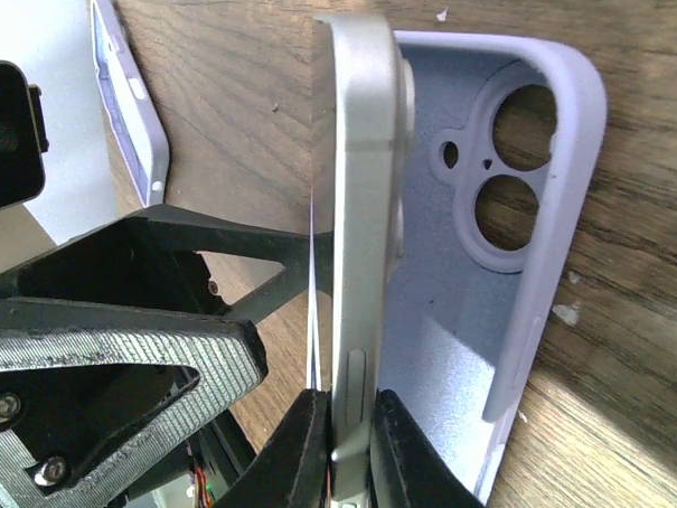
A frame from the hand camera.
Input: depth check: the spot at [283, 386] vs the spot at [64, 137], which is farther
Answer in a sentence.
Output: Comparing how far the spot at [283, 386] and the spot at [64, 137] are from the camera, the farther is the spot at [64, 137].
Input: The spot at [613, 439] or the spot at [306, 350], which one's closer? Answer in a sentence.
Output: Between the spot at [306, 350] and the spot at [613, 439], the one closer to the camera is the spot at [613, 439].
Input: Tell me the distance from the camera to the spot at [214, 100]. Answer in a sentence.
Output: The distance between the lens and the spot at [214, 100] is 0.211m.
